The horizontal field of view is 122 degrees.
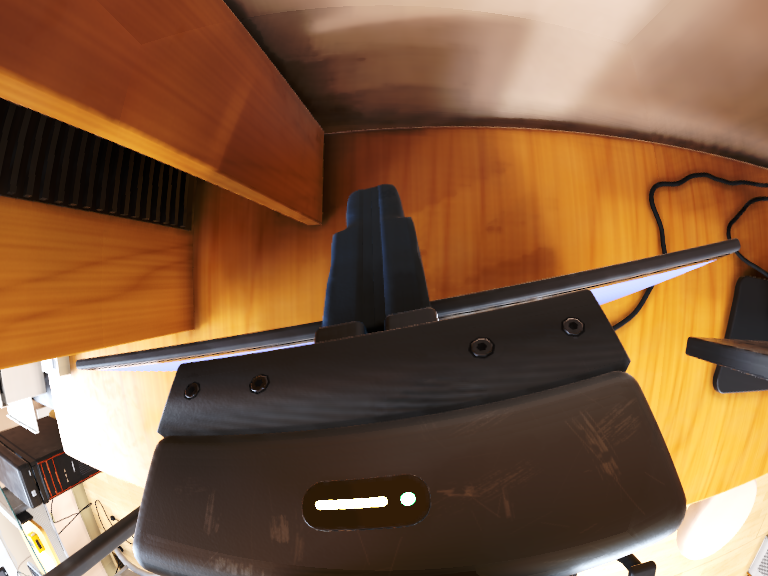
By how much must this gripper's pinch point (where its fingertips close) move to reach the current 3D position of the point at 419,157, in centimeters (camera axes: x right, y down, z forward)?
(4.0, -11.0, 21.8)

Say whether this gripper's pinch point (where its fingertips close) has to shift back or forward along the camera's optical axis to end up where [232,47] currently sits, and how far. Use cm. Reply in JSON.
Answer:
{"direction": "forward", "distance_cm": 2.4}

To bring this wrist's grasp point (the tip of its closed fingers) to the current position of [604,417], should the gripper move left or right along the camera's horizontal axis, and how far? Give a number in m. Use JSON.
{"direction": "right", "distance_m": 0.035}

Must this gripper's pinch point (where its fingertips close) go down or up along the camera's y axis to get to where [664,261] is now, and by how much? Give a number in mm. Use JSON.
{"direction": "down", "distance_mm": 20}

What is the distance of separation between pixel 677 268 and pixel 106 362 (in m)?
0.280

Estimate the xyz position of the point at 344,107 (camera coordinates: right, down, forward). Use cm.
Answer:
(-4.2, -19.4, 35.1)

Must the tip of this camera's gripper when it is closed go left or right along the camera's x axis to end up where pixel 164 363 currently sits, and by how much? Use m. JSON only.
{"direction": "left", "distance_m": 0.109}

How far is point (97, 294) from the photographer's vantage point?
0.251 meters

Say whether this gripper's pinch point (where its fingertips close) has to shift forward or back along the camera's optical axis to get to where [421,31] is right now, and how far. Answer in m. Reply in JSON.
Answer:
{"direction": "forward", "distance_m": 0.070}

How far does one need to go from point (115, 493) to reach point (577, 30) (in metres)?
2.404

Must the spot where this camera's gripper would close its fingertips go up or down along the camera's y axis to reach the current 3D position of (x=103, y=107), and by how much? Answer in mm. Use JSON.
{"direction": "up", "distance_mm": 36}

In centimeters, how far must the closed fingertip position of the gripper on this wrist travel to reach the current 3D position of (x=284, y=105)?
18.4

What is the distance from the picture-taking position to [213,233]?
15.79 inches

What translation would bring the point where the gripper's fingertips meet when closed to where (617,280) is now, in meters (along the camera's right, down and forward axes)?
(0.094, 0.028, -0.029)

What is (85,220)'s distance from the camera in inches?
9.20

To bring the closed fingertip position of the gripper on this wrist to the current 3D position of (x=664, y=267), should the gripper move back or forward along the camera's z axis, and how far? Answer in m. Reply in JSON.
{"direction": "back", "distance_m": 0.036}

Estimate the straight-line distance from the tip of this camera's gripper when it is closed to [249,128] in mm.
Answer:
129

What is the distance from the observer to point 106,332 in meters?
0.261

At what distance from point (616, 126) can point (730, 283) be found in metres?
0.260

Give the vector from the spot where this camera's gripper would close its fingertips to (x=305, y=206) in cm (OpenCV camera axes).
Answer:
(-7.2, -4.6, 17.6)
